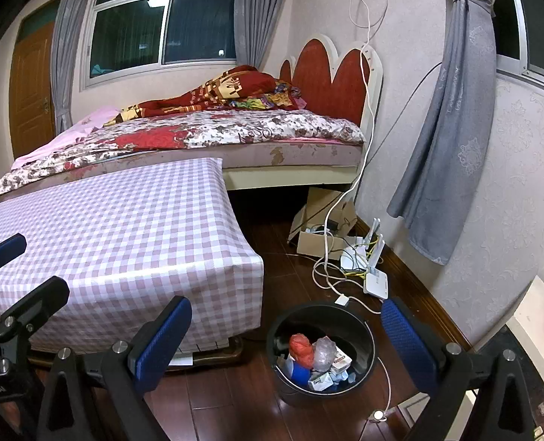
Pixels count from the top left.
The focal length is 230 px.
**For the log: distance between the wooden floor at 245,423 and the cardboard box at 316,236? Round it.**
approximately 75 cm

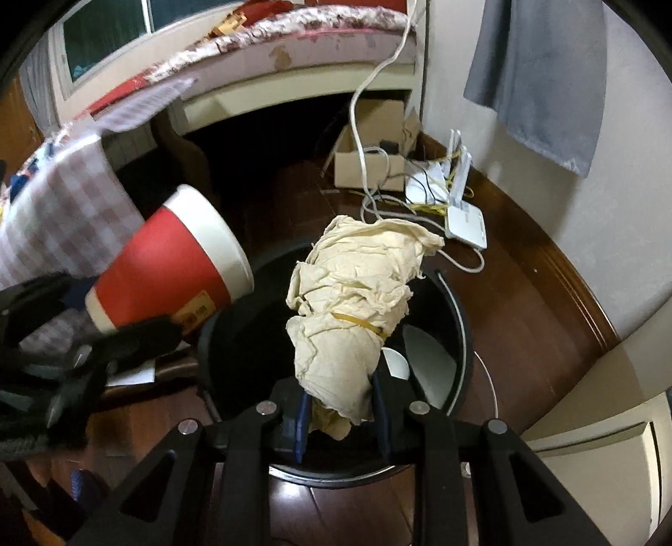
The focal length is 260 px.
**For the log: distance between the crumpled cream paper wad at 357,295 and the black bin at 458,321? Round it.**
approximately 14 cm

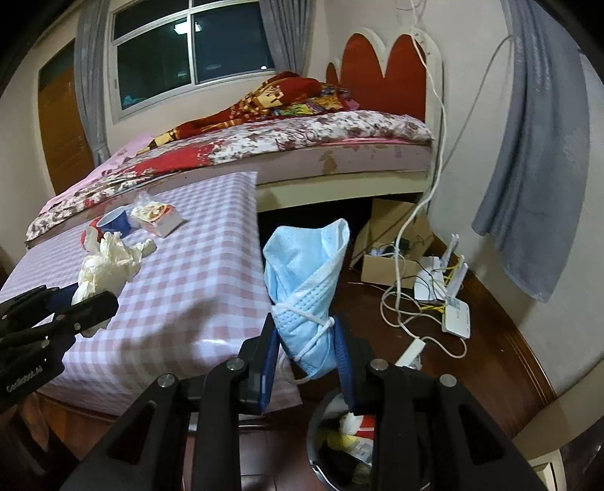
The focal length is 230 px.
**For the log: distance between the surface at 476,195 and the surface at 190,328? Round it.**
approximately 86 cm

